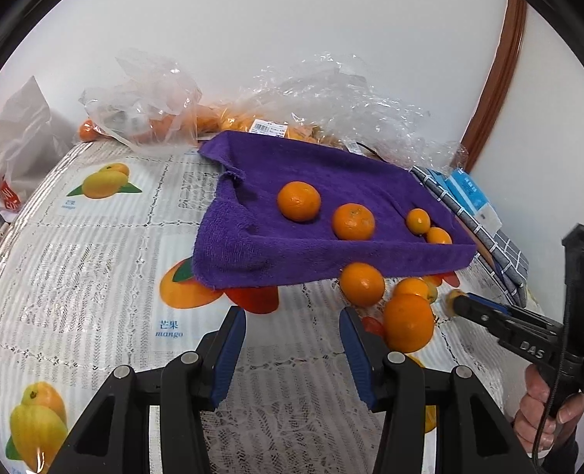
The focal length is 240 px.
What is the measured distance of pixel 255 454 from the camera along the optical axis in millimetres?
79

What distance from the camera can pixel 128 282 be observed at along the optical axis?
0.427ft

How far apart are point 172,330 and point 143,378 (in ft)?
0.192

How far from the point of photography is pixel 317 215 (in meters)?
0.244

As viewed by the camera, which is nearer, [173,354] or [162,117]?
[173,354]

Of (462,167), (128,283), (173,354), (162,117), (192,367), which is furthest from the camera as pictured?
(462,167)

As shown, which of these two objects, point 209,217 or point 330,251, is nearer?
point 209,217

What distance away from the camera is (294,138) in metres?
0.363

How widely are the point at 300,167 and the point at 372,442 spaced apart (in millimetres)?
317

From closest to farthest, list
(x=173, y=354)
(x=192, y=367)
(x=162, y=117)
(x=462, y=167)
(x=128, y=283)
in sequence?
1. (x=192, y=367)
2. (x=173, y=354)
3. (x=128, y=283)
4. (x=162, y=117)
5. (x=462, y=167)

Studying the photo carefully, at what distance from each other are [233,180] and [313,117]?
0.976ft

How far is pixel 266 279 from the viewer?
0.522 feet

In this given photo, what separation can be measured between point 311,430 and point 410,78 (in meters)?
0.663

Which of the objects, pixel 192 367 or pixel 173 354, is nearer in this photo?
pixel 192 367

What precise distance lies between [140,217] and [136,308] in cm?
9.0

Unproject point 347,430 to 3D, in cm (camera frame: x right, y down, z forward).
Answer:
(3.2, 10.8, 9.8)

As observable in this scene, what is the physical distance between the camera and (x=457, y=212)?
332mm

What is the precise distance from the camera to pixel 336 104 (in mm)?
419

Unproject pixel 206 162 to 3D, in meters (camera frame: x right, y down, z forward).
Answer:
(-0.108, -0.096, 0.278)

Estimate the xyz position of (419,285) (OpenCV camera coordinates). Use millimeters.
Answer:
(104, 39, 171)

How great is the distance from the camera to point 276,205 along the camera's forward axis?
23.4 cm

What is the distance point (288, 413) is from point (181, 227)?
0.517ft

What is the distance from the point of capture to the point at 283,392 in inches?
4.37
